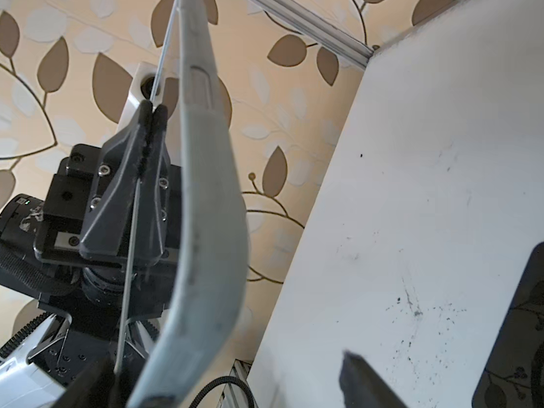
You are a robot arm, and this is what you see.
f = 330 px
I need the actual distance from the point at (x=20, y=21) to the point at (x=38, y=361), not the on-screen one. around 61.0 cm
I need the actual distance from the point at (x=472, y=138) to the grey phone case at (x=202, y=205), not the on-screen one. around 44.3 cm
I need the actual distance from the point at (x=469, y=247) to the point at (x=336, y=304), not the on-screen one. around 20.8 cm
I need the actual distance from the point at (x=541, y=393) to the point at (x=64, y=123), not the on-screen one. around 74.2 cm
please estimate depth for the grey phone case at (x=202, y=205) around 5.7 cm
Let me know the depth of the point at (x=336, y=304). around 52.2 cm
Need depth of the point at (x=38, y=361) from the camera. around 28.4 cm
